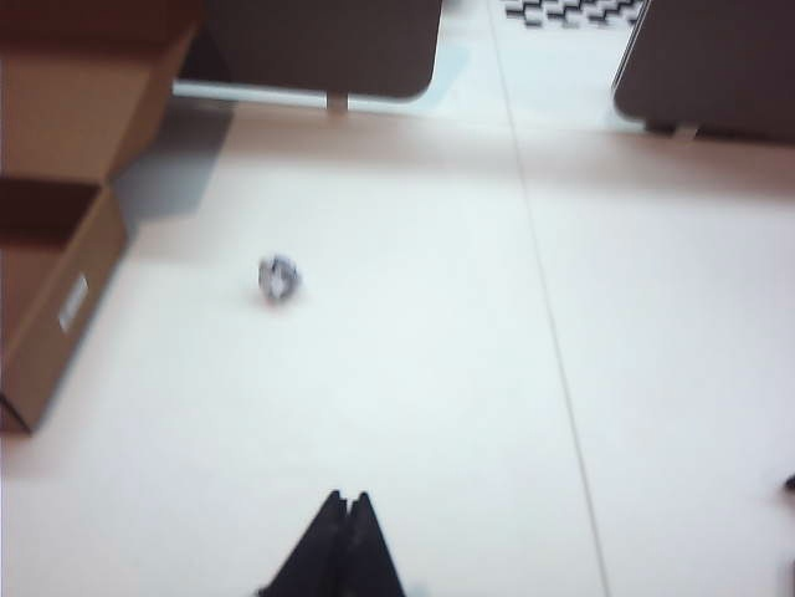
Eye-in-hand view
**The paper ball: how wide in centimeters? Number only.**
3.1

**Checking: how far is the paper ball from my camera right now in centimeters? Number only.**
43.6

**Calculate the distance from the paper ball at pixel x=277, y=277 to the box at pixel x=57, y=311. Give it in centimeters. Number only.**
14.6

